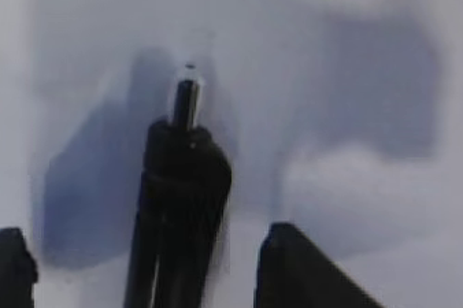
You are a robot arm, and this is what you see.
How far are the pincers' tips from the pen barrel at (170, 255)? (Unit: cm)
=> The fingertips are 0.6 cm from the pen barrel at (170, 255).
